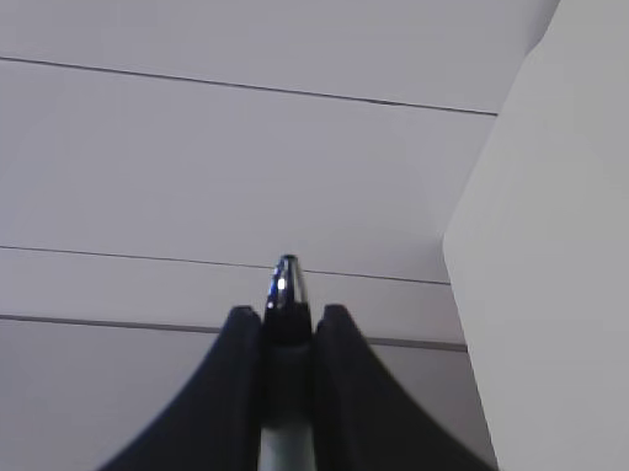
### which is nearer, the silver-tipped pen near (286, 287) or the spot at pixel (500, 467)
the silver-tipped pen near (286, 287)

### Not the pixel distance, the real one: how far is the spot at pixel (387, 341) from the silver-tipped pen near (286, 287)?
131.2 centimetres

### need distance the spot at pixel (421, 360) to the spot at pixel (472, 304)
41.5 centimetres

### nearer the camera? the spot at pixel (128, 422) or the spot at pixel (472, 304)
the spot at pixel (472, 304)

